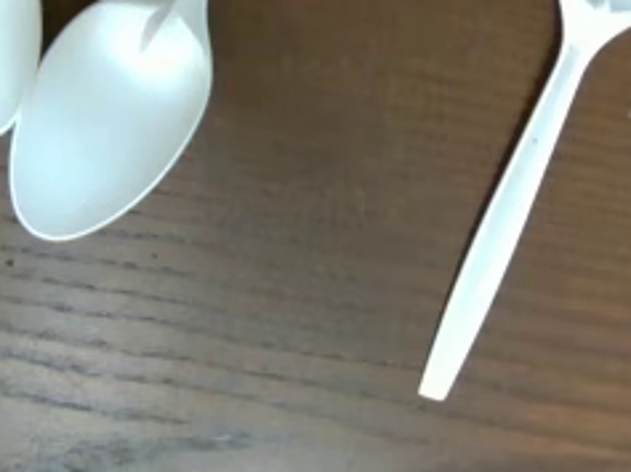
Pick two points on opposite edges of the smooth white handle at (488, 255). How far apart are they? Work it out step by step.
True span ≈ 10.3 cm
Endpoints: (429, 398), (576, 46)
Apparent span = √((576 − 429)² + (398 − 46)²) = 381 px
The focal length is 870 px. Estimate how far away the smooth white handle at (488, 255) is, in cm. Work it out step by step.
Distance = focal length × true span / apparent span = 870 × 10.3 / 381 = 23.5 cm
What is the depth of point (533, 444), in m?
0.245
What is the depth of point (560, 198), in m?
0.236
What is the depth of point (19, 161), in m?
0.194
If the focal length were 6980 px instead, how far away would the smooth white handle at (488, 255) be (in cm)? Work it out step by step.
Distance = focal length × true span / apparent span = 6980 × 10.3 / 381 = 188.7 cm
